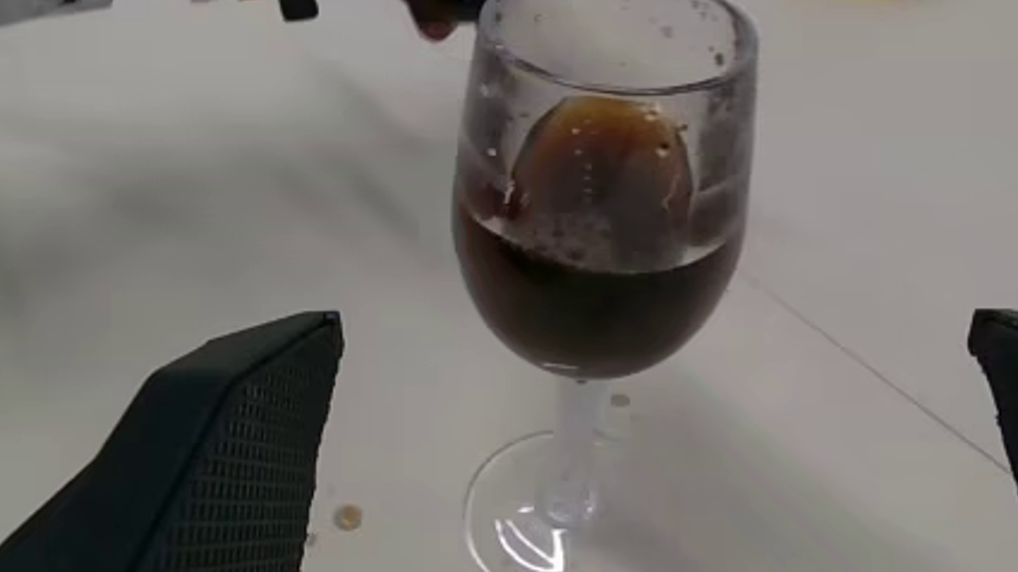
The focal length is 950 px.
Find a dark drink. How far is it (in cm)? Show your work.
Position in the image: (592, 290)
Edges: (464, 284), (712, 311)
Apparent span = √((712 - 464)² + (311 - 284)²) = 249 px
True span ≈ 5.7 cm
Distance = focal length × true span / apparent span = 950 × 5.7 / 249 = 21.7 cm
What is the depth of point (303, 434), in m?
0.091
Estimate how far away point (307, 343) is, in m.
0.093
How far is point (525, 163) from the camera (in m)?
0.192
